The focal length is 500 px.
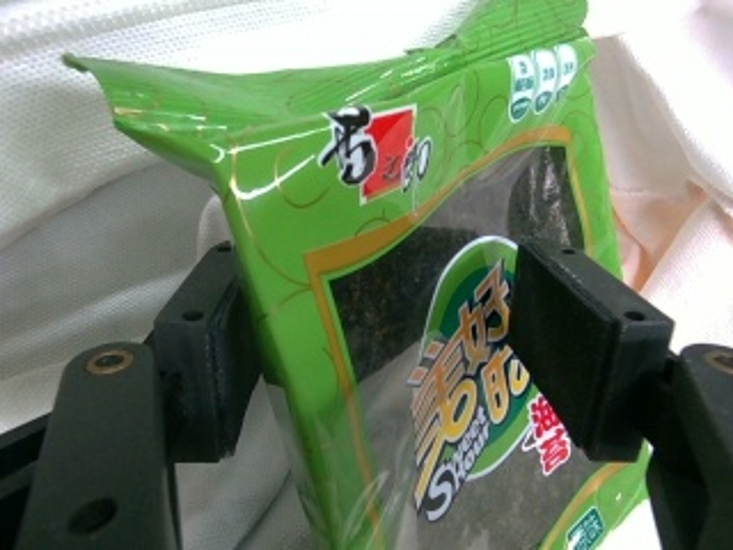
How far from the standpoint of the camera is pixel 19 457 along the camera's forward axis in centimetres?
6.2

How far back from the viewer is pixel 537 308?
3.51 inches

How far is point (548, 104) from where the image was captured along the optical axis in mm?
103

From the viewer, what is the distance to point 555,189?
115 mm

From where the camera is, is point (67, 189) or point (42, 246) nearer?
point (67, 189)

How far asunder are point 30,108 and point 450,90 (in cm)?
6.2

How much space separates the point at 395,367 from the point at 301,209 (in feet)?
0.11

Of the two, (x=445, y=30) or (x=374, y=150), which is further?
(x=445, y=30)

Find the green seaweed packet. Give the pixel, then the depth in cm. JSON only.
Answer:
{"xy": [411, 287], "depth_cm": 8.2}

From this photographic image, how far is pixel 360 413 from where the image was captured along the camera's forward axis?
0.07 metres

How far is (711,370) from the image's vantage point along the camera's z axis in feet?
0.22

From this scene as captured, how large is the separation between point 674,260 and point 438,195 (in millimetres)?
114

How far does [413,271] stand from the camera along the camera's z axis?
82 millimetres

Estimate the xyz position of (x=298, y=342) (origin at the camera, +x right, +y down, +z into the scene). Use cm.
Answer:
(-0.9, 0.9, 6.5)

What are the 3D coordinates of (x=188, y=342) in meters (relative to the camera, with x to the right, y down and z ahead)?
(-0.025, 0.009, 0.069)

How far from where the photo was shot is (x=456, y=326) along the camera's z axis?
0.10 meters

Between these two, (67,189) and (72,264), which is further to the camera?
(72,264)
